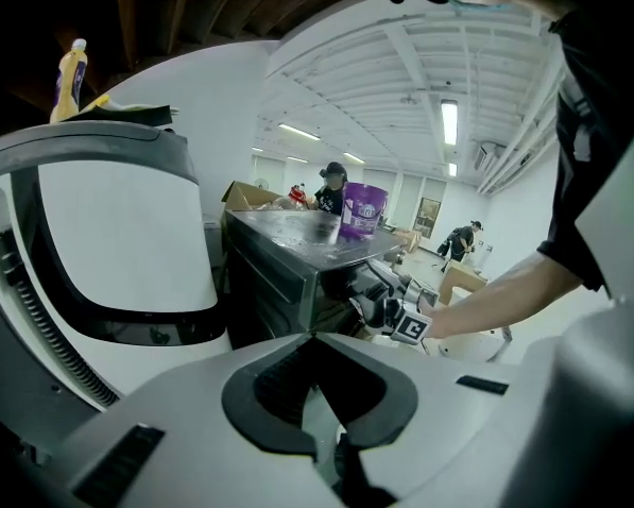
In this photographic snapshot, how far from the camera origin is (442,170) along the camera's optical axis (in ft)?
11.956

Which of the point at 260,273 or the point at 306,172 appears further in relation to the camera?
the point at 306,172

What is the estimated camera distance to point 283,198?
3.251 feet

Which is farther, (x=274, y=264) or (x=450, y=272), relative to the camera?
(x=450, y=272)

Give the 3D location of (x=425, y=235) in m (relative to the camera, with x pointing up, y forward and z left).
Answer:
(0.609, 4.631, -3.489)

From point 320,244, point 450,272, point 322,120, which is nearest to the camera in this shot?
point 320,244

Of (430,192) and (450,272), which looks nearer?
(450,272)

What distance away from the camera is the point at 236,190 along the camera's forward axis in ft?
3.335

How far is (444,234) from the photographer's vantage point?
4.254 meters

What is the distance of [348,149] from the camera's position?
4.498 metres

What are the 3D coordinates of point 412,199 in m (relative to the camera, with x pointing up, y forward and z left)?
(1.784, 4.671, -3.107)

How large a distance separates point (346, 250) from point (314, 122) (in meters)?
4.104

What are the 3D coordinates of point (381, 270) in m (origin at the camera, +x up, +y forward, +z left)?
(-0.036, 0.338, -0.142)

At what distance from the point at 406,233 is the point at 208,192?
15.898ft

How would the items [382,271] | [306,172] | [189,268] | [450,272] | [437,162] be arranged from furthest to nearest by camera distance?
[306,172] → [437,162] → [450,272] → [382,271] → [189,268]

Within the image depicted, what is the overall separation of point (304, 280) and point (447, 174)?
225.74 inches

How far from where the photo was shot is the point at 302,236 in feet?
1.379

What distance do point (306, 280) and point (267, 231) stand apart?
0.659 feet

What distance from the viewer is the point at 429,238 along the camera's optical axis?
15.019 feet

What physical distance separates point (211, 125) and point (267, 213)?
1119 millimetres

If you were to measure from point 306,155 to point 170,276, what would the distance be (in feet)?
19.513

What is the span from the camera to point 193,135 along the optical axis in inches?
34.60

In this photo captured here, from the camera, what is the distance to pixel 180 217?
0.700 feet
